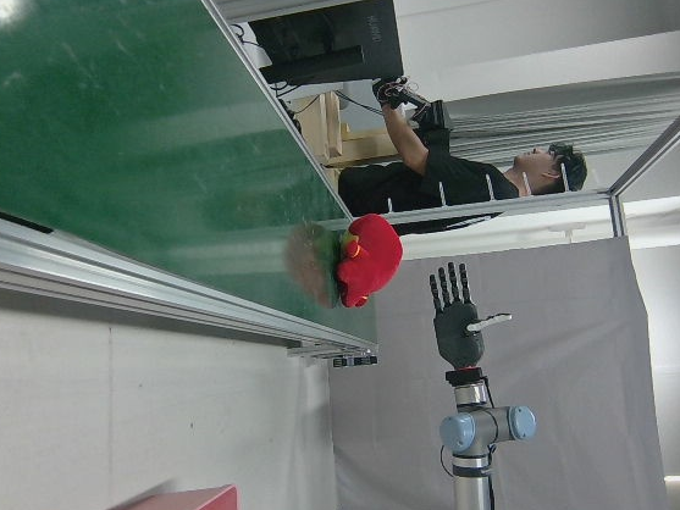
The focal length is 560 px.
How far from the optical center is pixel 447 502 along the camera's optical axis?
5.376ft

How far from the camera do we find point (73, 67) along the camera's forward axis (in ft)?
0.960

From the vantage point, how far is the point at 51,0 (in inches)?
11.06

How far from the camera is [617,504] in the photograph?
1.542 meters

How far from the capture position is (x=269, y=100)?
0.668 metres

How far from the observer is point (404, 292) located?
5.801 ft

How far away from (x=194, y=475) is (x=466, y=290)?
848 millimetres

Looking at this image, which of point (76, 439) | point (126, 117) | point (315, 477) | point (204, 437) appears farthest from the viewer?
point (315, 477)

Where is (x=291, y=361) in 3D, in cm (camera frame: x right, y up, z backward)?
(-12.0, -26.2, -137.3)

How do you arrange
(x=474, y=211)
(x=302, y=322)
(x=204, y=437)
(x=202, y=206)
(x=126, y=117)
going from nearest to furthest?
(x=126, y=117)
(x=202, y=206)
(x=302, y=322)
(x=204, y=437)
(x=474, y=211)

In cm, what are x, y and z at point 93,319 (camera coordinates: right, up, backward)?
(-27.2, -7.1, -61.6)

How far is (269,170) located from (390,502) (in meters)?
1.357

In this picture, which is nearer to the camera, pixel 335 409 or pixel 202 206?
pixel 202 206

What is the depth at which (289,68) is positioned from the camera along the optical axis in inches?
52.60

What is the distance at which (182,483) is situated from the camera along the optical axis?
0.774 m

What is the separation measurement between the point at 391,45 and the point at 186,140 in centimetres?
106.7

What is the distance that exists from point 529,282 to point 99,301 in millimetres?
1530

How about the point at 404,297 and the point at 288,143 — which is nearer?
the point at 288,143

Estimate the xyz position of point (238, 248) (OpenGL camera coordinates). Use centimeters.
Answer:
(-9.3, 0.6, -51.6)

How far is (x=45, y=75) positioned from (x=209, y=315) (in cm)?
23.0

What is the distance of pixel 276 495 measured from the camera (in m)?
1.162

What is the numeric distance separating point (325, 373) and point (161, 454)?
1.023 m
